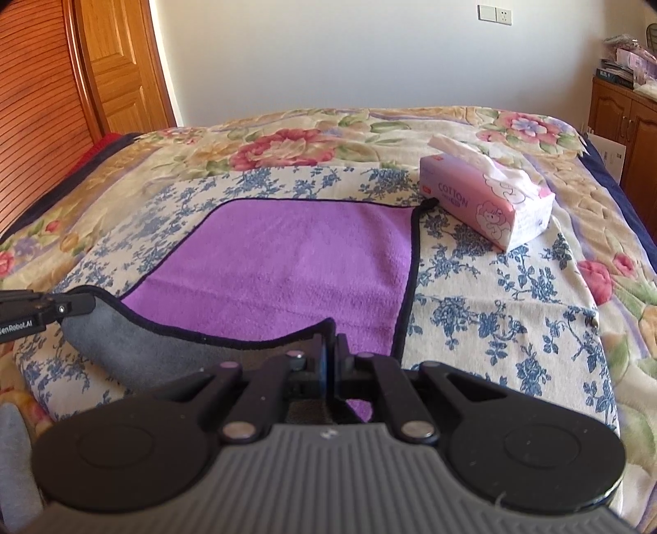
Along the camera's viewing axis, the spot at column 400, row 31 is 1102 mm out.
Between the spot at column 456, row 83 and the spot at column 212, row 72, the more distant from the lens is the spot at column 212, row 72.
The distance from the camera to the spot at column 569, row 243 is 306 mm.
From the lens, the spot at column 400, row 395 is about 69 mm away.
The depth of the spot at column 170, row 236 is 380 mm.
